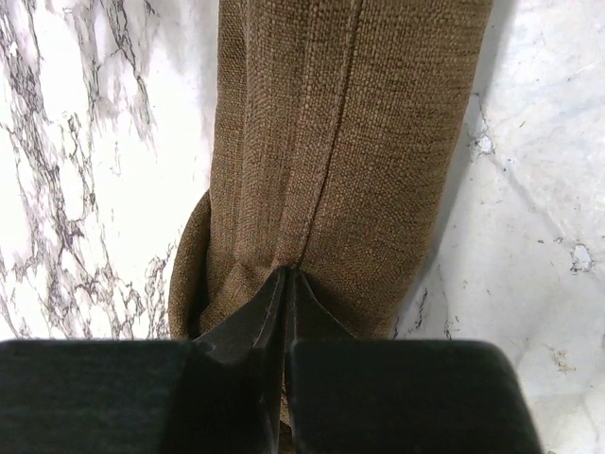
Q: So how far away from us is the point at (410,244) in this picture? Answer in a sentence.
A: The point at (410,244) is at a depth of 12.2 centimetres.
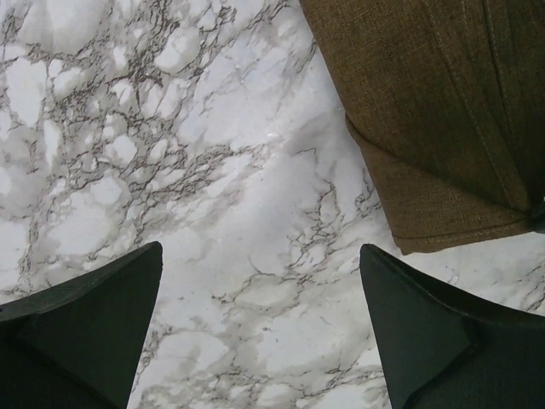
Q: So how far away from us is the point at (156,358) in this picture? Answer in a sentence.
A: The point at (156,358) is at a depth of 34.2 centimetres.
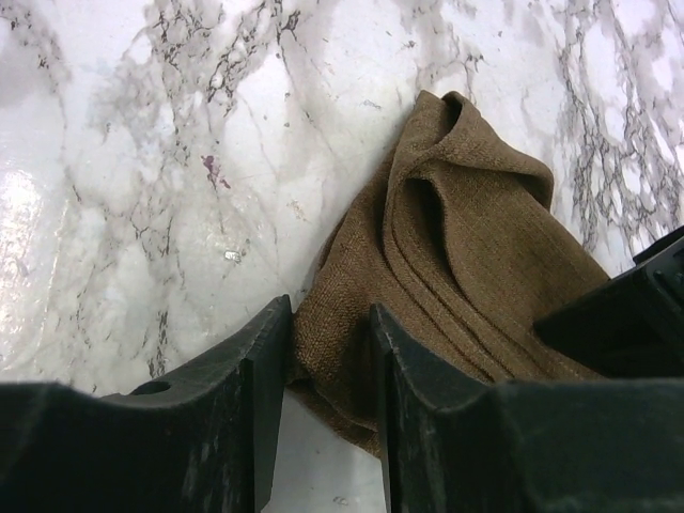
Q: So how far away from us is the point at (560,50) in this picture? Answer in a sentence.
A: The point at (560,50) is at a depth of 29.9 centimetres.
